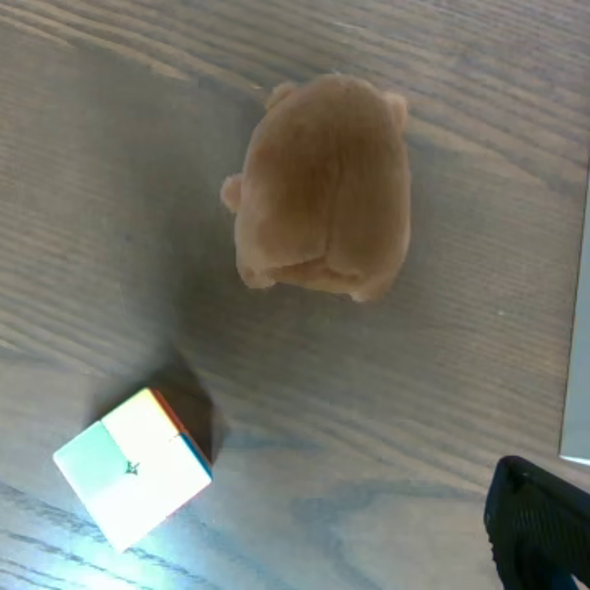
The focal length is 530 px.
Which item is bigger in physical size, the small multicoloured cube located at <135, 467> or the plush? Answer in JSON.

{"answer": "plush"}

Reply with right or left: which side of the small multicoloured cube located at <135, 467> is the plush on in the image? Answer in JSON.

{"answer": "right"}

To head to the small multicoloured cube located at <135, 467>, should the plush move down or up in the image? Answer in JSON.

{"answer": "down"}

